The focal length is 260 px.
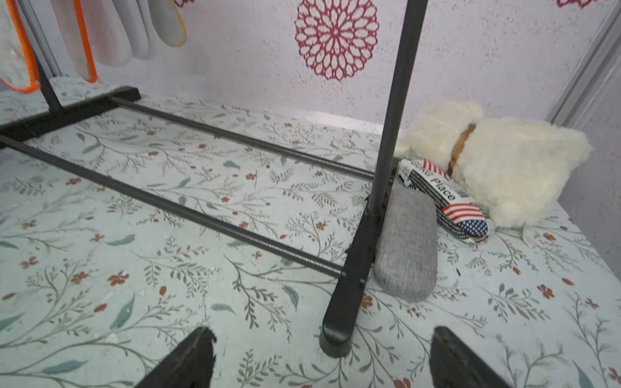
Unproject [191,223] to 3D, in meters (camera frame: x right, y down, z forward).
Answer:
(-0.145, 0.034, 0.326)

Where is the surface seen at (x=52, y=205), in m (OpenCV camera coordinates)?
(-0.319, 0.014, 0.335)

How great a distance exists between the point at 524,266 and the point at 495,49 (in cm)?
38.6

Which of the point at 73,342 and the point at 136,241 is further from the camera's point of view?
the point at 136,241

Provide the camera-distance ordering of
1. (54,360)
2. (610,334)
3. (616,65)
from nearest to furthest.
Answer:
(54,360), (610,334), (616,65)

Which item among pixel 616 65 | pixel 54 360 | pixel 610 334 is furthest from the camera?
pixel 616 65

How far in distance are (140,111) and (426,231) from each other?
22.97 inches

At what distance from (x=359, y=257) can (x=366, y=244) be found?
0.064ft

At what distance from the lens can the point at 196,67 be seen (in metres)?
0.635

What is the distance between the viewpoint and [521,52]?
46.4cm

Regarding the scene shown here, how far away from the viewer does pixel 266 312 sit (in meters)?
0.245

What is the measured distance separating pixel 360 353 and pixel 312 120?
0.504 metres

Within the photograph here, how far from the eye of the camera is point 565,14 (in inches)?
16.57

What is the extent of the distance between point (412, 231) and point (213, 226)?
0.763 ft

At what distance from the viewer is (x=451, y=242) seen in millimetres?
328

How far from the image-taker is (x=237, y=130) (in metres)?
0.528

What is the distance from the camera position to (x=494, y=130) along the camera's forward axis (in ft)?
1.165

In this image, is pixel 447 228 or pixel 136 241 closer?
pixel 136 241

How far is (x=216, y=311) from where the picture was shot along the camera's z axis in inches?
9.62

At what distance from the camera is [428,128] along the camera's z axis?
412 mm

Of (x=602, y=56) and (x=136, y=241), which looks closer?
(x=136, y=241)

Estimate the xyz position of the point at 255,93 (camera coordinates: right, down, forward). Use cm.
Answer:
(-13.0, -22.6, 63.3)

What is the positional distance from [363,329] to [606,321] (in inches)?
10.13
